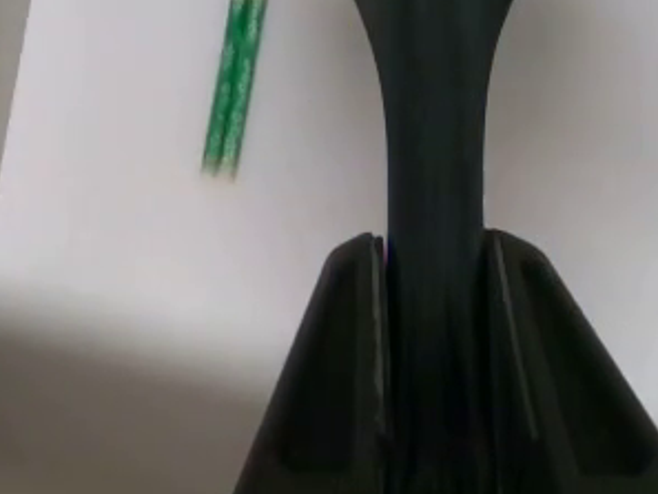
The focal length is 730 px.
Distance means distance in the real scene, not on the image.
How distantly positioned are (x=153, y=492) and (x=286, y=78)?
0.617 ft

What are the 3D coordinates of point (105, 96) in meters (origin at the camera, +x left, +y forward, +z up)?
(0.092, 0.311, 0.062)

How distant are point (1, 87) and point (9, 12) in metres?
0.03

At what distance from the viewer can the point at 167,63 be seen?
0.30 metres

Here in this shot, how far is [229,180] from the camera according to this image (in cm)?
30.4

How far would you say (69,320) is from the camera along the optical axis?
32.3cm

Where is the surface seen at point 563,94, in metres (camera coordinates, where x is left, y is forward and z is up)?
(-0.091, 0.276, 0.059)

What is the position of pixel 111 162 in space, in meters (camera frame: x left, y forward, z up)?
(0.090, 0.314, 0.035)

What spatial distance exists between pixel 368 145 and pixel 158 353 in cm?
12.6

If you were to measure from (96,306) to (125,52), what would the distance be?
4.24 inches

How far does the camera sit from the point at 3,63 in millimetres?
308

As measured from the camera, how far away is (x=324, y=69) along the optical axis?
11.54 inches

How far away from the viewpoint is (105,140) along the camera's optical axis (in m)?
0.31

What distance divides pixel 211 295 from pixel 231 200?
4.1 cm

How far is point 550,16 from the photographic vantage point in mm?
276

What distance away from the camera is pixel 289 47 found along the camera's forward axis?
29.6cm

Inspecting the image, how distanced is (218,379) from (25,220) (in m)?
0.11

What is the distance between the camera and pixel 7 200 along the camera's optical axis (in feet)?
1.06
